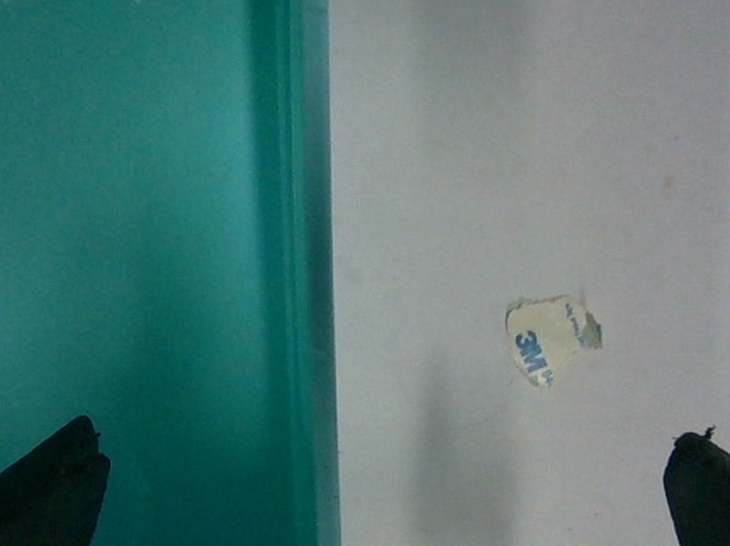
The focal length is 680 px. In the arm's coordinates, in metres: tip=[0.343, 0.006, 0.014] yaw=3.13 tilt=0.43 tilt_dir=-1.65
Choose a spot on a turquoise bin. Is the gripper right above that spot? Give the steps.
Turquoise bin: at (48, 163)
Going straight down, the gripper lands at: (348, 329)
Gap right in the image: about -0.093 m
Gap up in the image: about 0.049 m
Image right, in the arm's axes = (cos(yaw), sin(yaw)) = (cos(3.13), sin(3.13)) = (-1.000, 0.012)
Image up, in the arm's axes = (-sin(yaw), cos(yaw)) = (-0.012, -1.000)
Move = gap right * image right + gap up * image up = -0.093 * (-1.000, 0.012) + 0.049 * (-0.012, -1.000) = (0.092, -0.050) m
Goal = tip + move = (0.343, 0.006) + (0.092, -0.050) = (0.435, -0.044) m
Length of the move = sqrt(0.092^2 + (-0.050)^2) = 0.105 m
Lined up (within 0.02 m)? 0.105 >= 0.02, so no
